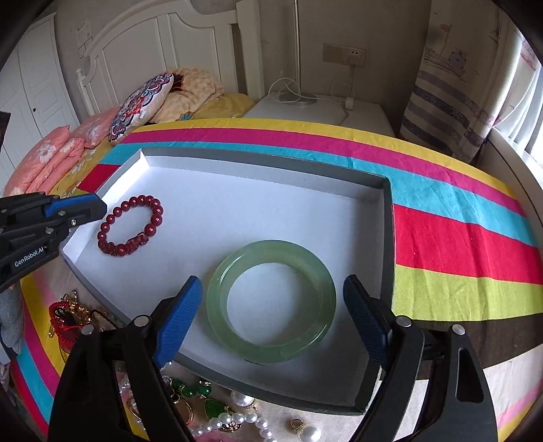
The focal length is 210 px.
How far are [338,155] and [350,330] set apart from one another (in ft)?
0.622

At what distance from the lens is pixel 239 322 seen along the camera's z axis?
0.399 feet

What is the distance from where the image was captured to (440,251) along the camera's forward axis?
142 millimetres

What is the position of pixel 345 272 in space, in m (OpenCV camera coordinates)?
(0.051, 0.033, 0.138)

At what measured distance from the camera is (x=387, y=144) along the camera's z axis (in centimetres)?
24.5

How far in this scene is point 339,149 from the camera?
0.779 ft

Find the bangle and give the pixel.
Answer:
(272, 301)

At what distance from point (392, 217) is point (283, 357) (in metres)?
0.112

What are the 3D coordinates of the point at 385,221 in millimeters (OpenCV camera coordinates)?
(84, -2, 141)

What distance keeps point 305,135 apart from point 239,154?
0.372 ft

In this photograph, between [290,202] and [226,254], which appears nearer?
[226,254]

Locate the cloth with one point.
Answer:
(458, 245)

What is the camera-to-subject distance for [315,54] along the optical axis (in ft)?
2.080

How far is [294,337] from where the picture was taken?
11.3 centimetres

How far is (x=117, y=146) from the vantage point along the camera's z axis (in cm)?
32.1

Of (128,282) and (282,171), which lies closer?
(128,282)

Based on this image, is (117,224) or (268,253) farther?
(117,224)

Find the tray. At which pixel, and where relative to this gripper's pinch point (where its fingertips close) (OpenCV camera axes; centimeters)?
(217, 167), offset (-5.9, -9.7, 7.9)

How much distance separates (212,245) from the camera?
0.159 meters

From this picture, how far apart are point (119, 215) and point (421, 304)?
0.298m
